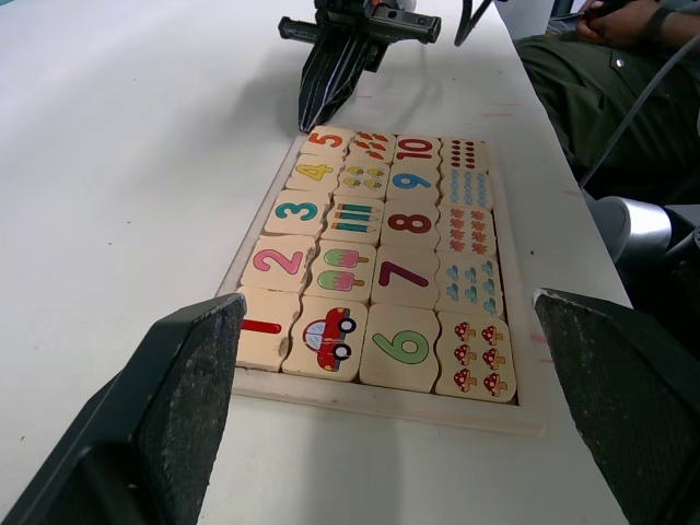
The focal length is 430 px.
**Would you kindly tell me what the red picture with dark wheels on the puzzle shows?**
A car

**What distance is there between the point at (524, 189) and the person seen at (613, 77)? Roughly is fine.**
73 cm

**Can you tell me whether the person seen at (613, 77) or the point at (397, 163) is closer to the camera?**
The point at (397, 163)

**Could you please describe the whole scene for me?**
A wooden number-matching puzzle in a shallow tray lies on a white table, its tiles showing colourful numerals and pictures. Dark gripper fingers frame the view from below, and another black gripper rests on the table beyond the puzzle. Part of a person in dark green trousers is visible at the upper right.

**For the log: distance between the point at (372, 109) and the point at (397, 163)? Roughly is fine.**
8 cm

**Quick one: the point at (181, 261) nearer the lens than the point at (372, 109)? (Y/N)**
Y

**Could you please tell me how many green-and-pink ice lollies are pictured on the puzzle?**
Two ice lollies

